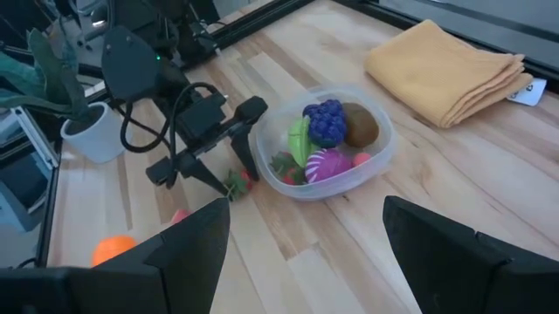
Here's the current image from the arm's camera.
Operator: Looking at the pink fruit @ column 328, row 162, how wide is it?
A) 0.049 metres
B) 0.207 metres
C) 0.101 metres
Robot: A) 0.049 metres
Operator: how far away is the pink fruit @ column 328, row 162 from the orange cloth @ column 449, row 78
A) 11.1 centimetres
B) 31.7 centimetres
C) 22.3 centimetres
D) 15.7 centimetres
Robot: C) 22.3 centimetres
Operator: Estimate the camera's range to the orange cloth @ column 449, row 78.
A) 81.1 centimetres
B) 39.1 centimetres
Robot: B) 39.1 centimetres
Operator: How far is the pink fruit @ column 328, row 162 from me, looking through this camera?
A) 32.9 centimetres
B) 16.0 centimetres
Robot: A) 32.9 centimetres
